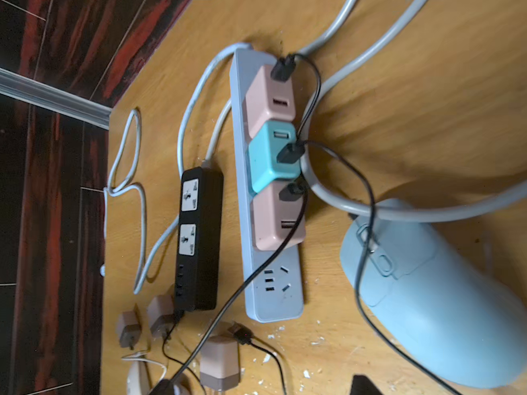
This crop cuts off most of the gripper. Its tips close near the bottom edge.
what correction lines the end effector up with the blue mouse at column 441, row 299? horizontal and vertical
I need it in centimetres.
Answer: 8.9 centimeters to the right and 0.0 centimeters up in the gripper frame.
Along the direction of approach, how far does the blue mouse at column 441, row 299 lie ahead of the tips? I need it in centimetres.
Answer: About 4.9 centimeters, forward only.
